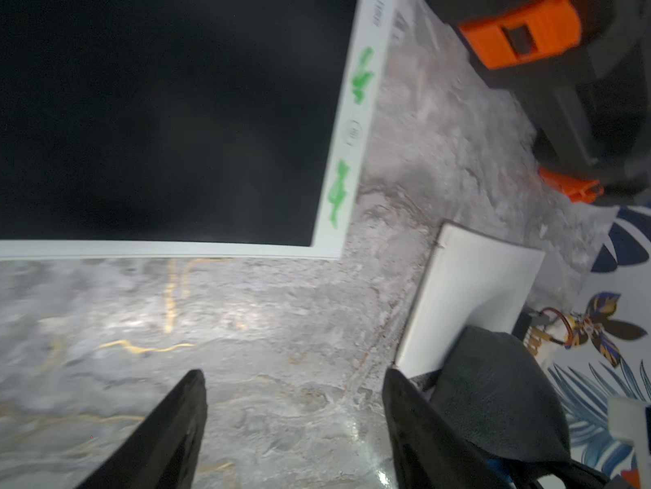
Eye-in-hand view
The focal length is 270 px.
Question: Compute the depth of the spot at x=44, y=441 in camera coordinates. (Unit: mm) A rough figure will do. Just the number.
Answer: 124

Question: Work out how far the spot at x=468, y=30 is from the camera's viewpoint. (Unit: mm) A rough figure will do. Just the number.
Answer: 174

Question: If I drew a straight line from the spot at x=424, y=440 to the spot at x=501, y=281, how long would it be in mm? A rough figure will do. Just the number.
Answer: 340

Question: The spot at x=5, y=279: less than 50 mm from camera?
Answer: No.

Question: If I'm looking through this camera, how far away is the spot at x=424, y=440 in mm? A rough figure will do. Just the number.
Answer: 71

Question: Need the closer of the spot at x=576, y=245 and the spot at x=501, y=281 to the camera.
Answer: spot at x=501, y=281

